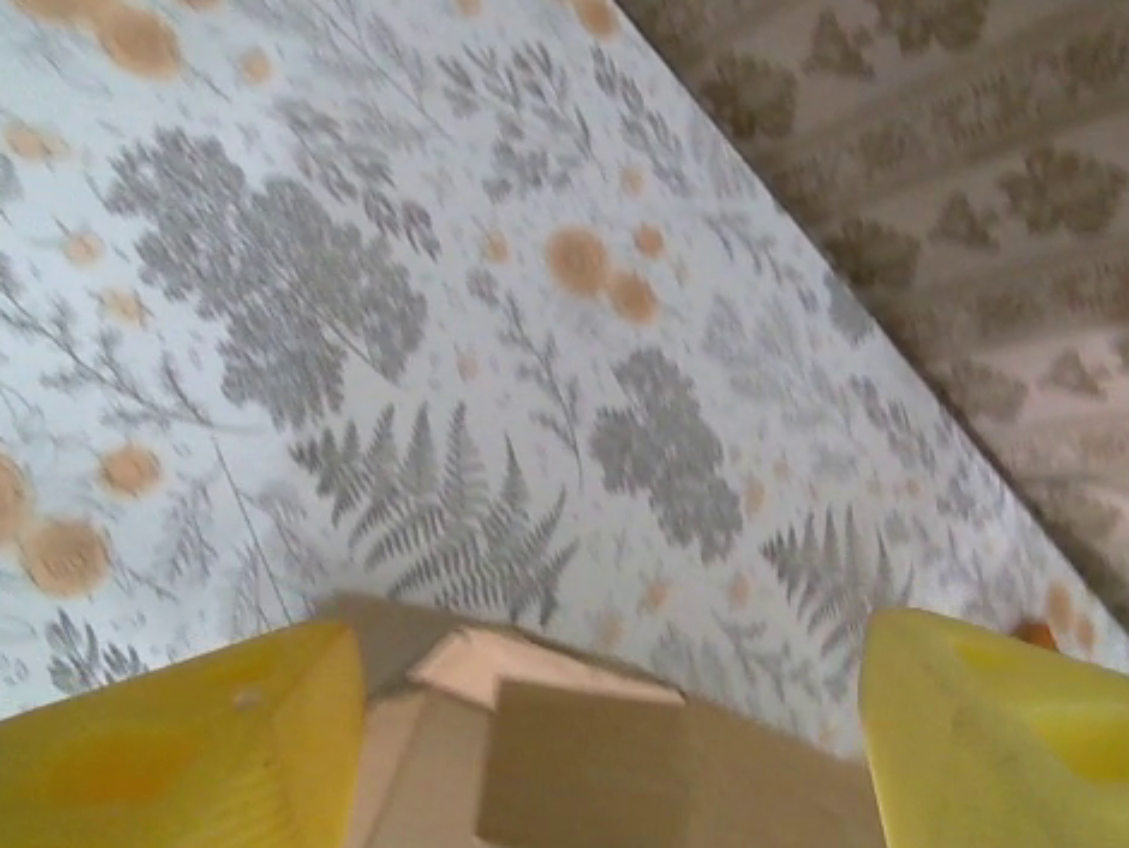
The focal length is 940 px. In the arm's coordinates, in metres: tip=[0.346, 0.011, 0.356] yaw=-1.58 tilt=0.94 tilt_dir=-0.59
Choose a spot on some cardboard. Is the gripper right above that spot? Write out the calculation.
Cardboard: pixel (527, 762)
Going straight down, the gripper lands at: (79, 615)
Offset right in the image: about 0.069 m
Offset up in the image: about -0.032 m
Image right, in the arm's axes = (cos(yaw), sin(yaw)) = (cos(-1.58), sin(-1.58)) = (-0.009, -1.000)
Image up, in the arm's axes = (-sin(yaw), cos(yaw)) = (1.000, -0.009)
Move = offset right * image right + offset up * image up = 0.069 * (-0.009, -1.000) + (-0.032) * (1.000, -0.009) = (-0.033, -0.069) m
New position = tip + move = (0.346, 0.011) + (-0.033, -0.069) = (0.313, -0.058) m
Length of the move = sqrt((-0.033)^2 + (-0.069)^2) = 0.076 m
Lined up (within 0.02 m)? 0.076 >= 0.02, so no
